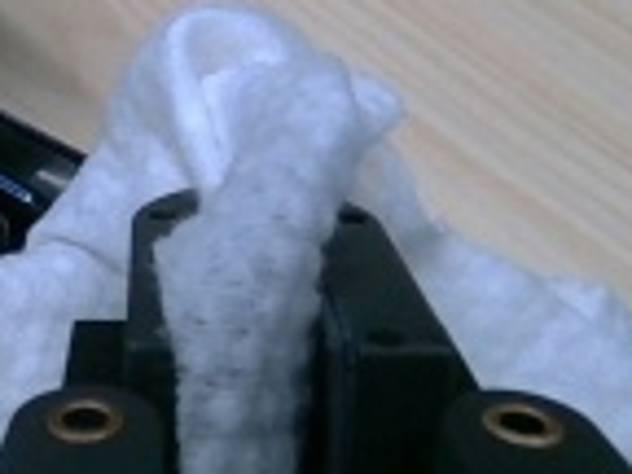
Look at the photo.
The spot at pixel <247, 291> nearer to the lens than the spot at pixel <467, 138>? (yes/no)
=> yes
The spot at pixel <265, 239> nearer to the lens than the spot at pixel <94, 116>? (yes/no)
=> yes
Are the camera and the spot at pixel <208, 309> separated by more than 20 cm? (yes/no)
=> no
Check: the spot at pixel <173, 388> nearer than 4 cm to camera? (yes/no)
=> no
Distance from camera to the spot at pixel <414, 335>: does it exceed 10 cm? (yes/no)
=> no
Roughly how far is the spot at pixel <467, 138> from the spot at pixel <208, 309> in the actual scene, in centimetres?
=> 15.6 cm
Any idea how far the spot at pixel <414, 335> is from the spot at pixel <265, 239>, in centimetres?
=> 1.6 cm
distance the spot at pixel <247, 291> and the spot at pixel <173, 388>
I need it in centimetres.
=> 1.0 cm
